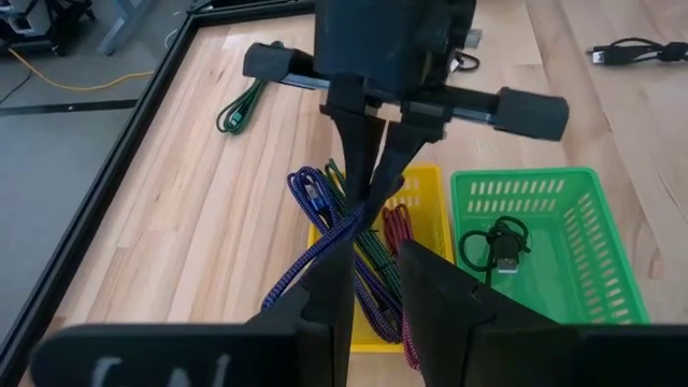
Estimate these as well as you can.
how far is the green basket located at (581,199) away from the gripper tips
25.3 centimetres from the fingertips.
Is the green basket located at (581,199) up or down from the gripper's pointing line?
You'd move down.
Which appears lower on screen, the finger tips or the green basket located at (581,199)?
The finger tips are lower in the image.
